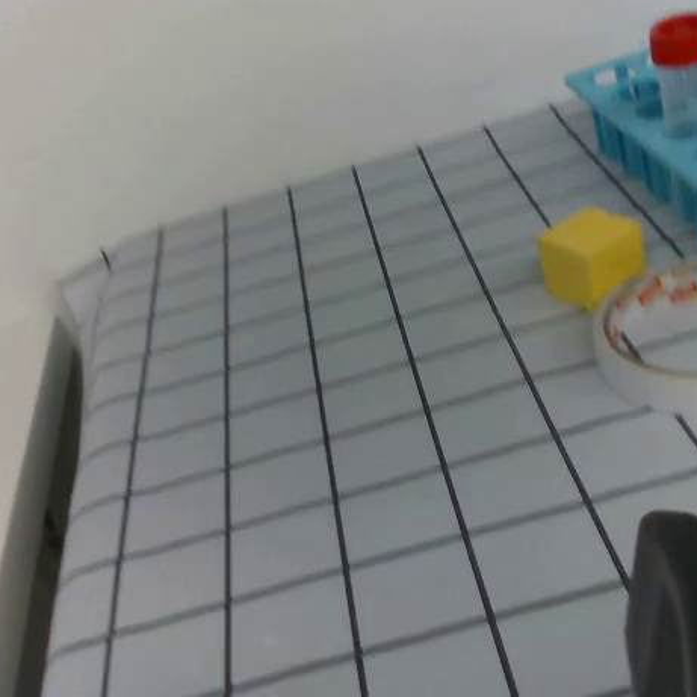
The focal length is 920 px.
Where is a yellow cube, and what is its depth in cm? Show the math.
Position in the image: (590, 251)
Edges: (547, 288), (631, 221)
Apparent size = √((631 − 547)² + (288 − 221)²) = 107 px
True size ≈ 5.5 cm
Depth = focal length × true size / apparent size = 920 × 5.5 / 107 = 47.3 cm
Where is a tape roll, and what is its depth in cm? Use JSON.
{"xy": [661, 292], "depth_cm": 45.0}
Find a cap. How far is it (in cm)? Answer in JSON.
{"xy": [681, 38], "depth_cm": 44.5}
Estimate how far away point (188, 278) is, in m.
0.622
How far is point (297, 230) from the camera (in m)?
0.639
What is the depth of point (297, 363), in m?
0.500
